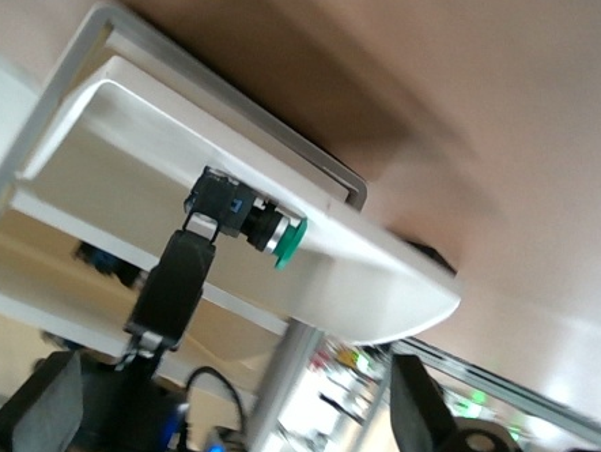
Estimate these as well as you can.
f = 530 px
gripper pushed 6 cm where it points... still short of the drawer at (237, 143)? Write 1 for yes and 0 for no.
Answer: 1
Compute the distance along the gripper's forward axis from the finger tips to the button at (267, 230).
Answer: Roughly 0.188 m.
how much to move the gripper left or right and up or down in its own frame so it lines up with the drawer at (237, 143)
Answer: 0.005 m to the left, 0.073 m up.
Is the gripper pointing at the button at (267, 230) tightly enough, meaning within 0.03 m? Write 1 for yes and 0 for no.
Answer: 1
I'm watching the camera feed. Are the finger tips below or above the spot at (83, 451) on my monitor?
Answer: Above.
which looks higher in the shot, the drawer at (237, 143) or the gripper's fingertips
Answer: The drawer at (237, 143).
